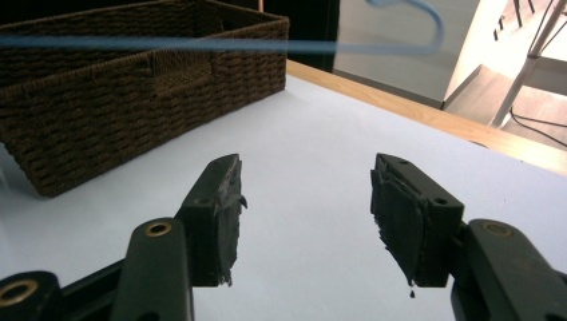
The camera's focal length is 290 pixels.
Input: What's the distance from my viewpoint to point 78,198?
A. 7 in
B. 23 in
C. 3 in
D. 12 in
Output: D. 12 in
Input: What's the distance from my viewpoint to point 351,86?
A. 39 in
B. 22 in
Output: B. 22 in
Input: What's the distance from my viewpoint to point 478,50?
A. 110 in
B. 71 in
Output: B. 71 in
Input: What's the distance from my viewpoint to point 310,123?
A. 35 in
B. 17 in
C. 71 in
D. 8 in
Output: B. 17 in
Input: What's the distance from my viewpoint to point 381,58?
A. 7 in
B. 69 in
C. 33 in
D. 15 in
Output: B. 69 in
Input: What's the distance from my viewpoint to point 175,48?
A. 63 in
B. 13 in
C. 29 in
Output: B. 13 in
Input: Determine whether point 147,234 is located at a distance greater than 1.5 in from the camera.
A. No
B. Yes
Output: B. Yes
